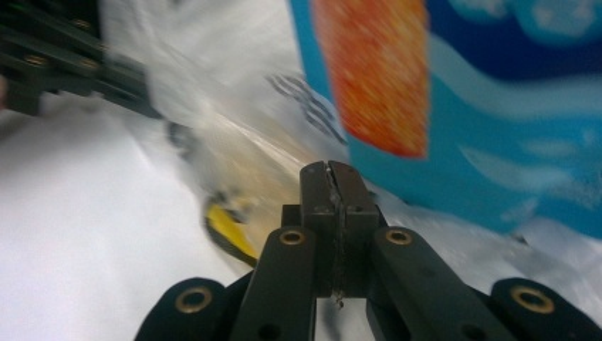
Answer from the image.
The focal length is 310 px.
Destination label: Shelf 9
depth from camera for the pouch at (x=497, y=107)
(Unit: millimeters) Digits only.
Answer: 77
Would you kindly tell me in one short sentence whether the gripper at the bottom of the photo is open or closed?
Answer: The gripper is closed.
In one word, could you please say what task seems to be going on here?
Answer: Bagging
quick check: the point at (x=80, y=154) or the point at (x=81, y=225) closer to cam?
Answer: point at (x=81, y=225)
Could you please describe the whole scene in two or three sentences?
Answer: A black gripper reaches in from the bottom of the view over a white surface, near some crinkled clear plastic. A blue package with an orange picture on it is at the upper right. Another black mechanical part is at the upper left, and a small yellow and black item is near the plastic.
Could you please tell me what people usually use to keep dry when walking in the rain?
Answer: An umbrella or raincoat
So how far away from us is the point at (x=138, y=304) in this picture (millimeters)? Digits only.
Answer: 140
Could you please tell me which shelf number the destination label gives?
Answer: Shelf 9
